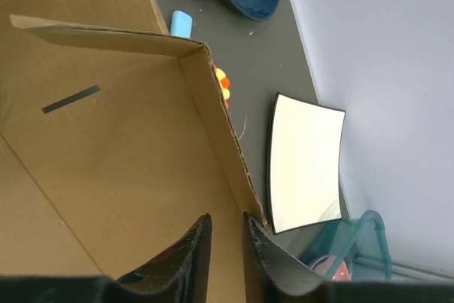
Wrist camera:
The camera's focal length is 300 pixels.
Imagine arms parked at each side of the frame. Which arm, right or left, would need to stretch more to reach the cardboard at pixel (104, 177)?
Right.
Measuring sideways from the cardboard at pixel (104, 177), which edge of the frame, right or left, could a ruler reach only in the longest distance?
Right.
